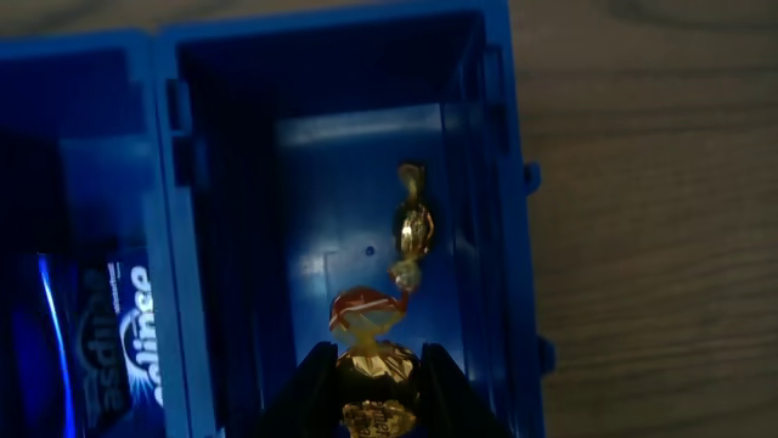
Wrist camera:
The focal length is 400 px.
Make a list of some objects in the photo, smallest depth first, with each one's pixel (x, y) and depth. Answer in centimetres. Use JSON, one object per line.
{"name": "blue gum packet", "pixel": [129, 280], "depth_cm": 17.0}
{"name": "blue plastic bin", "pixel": [80, 166], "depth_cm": 18.3}
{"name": "blue plastic bin", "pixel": [283, 139], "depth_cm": 18.5}

